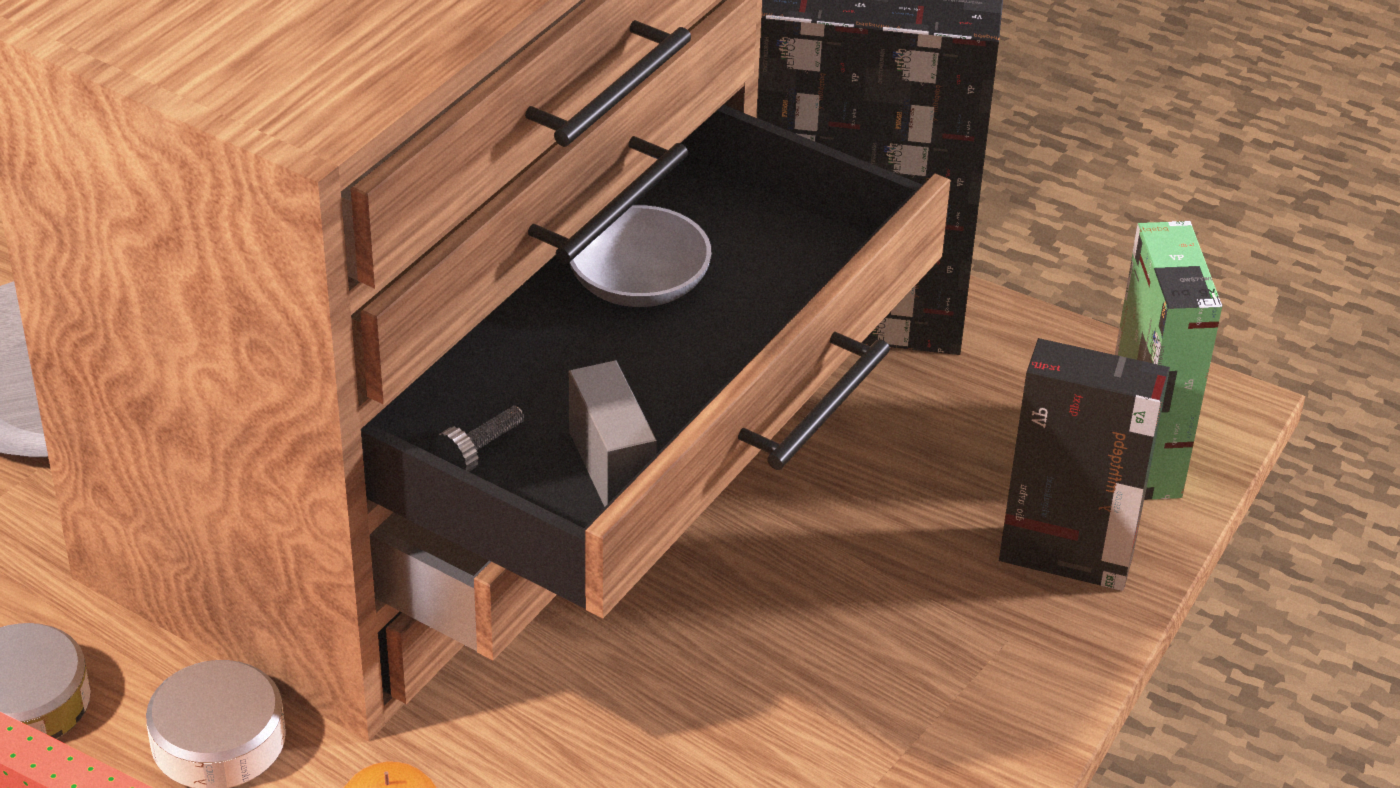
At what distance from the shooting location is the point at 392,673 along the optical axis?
5.461ft

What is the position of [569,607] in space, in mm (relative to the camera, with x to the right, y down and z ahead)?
(-88, 144, 1769)

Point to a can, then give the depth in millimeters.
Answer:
[216,724], 1639 millimeters

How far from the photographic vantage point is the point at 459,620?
159.0 centimetres

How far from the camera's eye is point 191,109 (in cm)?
142.0

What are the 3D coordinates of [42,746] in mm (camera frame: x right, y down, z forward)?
(-253, 136, 1007)

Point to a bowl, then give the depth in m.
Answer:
(644, 258), 1.735 m

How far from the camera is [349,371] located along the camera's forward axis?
1.478 meters

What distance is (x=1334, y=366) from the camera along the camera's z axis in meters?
3.173

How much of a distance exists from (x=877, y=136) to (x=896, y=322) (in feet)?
0.561

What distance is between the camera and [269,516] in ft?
5.217

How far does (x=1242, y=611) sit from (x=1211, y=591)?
4.2 centimetres

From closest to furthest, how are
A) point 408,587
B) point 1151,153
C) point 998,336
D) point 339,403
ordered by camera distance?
point 339,403, point 408,587, point 998,336, point 1151,153

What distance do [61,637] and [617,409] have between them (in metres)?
0.416

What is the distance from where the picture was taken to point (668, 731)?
1690mm

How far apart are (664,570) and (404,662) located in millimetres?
223

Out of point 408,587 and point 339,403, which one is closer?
point 339,403

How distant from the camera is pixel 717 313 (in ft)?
5.583

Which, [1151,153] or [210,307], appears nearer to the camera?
[210,307]
